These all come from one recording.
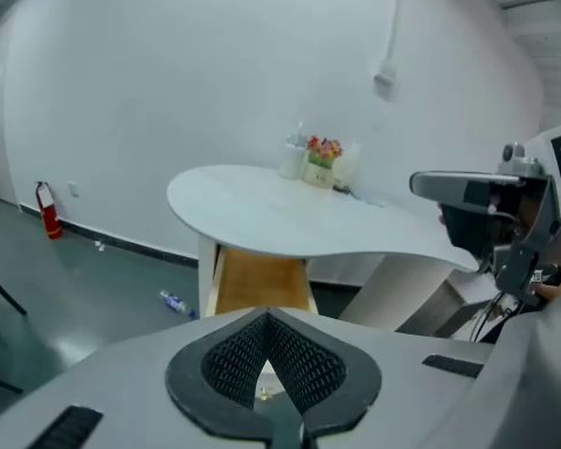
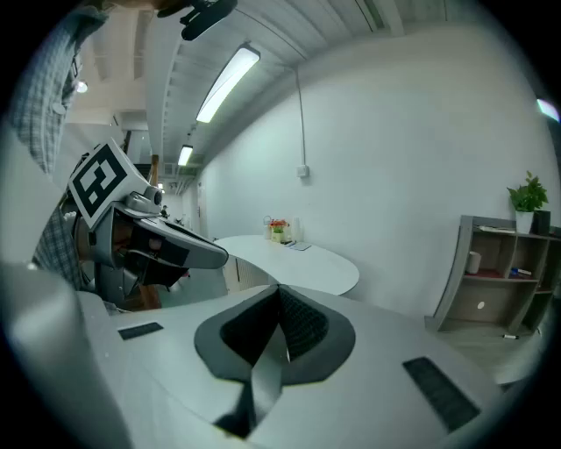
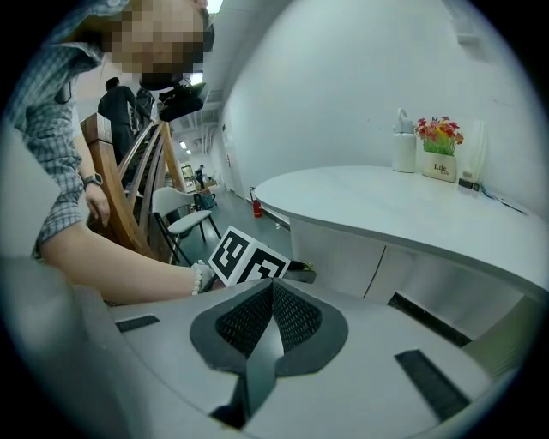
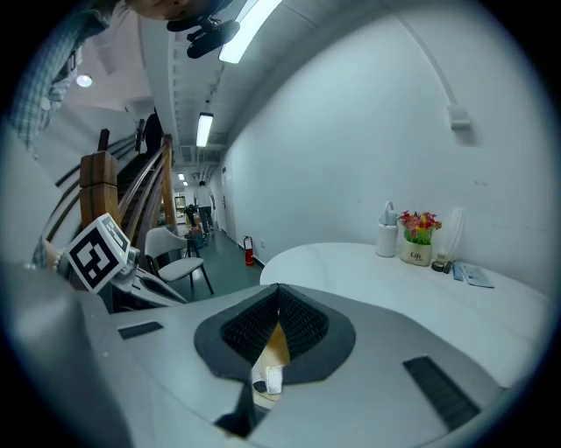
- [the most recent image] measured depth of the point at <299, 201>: 106.7 cm.
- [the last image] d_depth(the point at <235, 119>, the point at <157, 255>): 122.8 cm.
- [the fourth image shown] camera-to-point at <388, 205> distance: 44.3 cm.
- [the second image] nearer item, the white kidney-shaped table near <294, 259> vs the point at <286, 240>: The white kidney-shaped table near <294, 259>.
